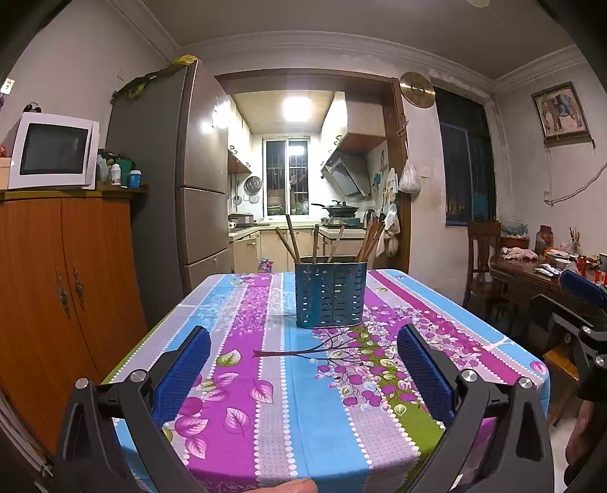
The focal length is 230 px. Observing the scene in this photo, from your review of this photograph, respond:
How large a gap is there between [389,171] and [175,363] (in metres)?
1.940

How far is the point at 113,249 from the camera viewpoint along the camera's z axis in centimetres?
71.7

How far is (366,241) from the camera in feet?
1.602

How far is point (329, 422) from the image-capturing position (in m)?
0.233

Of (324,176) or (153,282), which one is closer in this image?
(153,282)

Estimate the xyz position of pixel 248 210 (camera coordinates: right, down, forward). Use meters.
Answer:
(-0.867, -0.779, 3.657)

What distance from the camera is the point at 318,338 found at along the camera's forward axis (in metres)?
0.439

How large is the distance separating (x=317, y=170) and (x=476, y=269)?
285.8 cm

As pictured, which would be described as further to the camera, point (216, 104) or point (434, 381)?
point (216, 104)

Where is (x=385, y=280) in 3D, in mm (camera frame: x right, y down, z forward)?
(299, 77, 802)

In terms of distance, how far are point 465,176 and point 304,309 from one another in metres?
2.095

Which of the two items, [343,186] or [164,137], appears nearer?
[164,137]

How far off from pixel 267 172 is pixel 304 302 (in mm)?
3612

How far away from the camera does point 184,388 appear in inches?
3.10

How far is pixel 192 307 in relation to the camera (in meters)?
0.573

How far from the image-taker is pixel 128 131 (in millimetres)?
849

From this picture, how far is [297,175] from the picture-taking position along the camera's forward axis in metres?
3.774

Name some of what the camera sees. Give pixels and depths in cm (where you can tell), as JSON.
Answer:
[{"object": "orange cabinet", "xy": [65, 288]}, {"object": "microwave", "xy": [53, 155]}, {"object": "chair", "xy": [482, 257], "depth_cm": 166.0}, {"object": "dark wooden table", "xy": [515, 267]}, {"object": "blue perforated utensil holder", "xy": [329, 294], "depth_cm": 46.3}, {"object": "tall fridge", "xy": [178, 197], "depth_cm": 90.2}]
